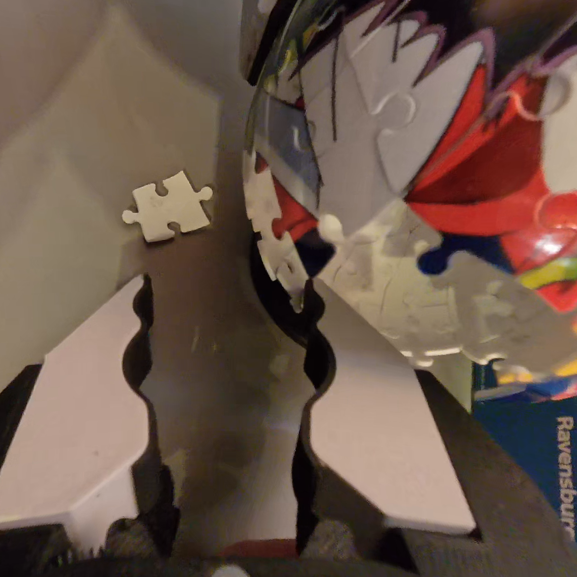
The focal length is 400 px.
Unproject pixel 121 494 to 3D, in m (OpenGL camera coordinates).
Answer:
(-0.029, -0.036, -0.061)

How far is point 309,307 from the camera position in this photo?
0.12 m

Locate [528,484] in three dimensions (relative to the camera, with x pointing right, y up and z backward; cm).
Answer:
(3.9, -3.4, -7.2)

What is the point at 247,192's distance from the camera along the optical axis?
11.1 cm

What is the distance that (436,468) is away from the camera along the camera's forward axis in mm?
72

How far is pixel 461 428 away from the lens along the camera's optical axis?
8.2cm

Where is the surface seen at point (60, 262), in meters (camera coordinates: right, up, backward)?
(-0.092, 0.009, -0.146)

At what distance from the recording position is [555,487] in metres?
0.14

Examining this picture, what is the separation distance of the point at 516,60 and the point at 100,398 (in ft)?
0.29

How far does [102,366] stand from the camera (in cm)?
8.3

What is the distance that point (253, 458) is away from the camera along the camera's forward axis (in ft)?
0.47

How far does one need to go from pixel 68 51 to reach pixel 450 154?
195 millimetres

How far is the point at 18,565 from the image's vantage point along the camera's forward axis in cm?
4.7

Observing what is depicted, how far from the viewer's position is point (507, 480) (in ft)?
0.24
